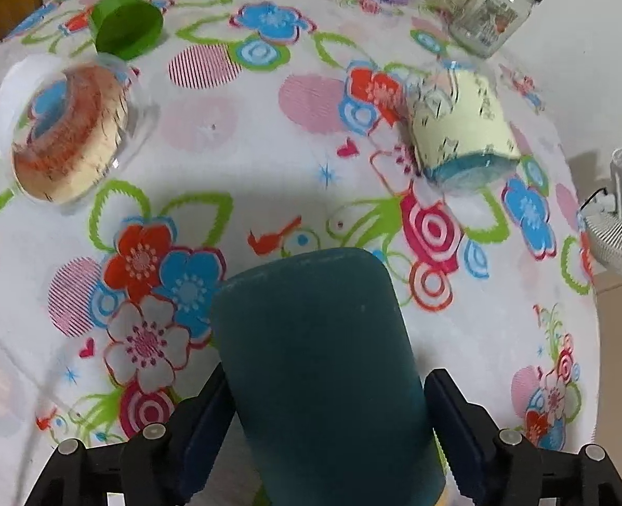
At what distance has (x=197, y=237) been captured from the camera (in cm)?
14.9

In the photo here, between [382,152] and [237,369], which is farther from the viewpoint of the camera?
[382,152]

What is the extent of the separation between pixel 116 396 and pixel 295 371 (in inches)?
3.72

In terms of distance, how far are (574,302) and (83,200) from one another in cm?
38.1

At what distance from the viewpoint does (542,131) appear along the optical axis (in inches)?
12.48

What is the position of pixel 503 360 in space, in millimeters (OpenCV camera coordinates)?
(125, 67, 172)

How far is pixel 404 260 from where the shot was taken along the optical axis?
0.576 feet

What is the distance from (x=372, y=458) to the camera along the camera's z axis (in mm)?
74

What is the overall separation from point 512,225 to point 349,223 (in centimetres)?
14.5

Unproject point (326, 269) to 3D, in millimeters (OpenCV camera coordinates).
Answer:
(4, 5, 91)

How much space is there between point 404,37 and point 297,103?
201 mm

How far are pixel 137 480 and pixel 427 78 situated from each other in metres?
0.231

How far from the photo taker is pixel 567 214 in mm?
264

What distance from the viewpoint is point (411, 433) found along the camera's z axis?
0.081 meters

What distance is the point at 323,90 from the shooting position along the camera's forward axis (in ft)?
0.688

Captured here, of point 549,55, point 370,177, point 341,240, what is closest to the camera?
point 341,240

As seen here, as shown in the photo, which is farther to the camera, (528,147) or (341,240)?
(528,147)

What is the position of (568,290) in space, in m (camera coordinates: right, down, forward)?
(0.234, 0.028, 0.220)

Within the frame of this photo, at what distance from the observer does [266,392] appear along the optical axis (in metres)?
0.083

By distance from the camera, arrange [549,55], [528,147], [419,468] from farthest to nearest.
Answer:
1. [549,55]
2. [528,147]
3. [419,468]

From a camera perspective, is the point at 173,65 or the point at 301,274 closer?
the point at 301,274

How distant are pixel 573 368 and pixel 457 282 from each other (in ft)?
0.514

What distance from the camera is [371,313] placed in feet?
0.290
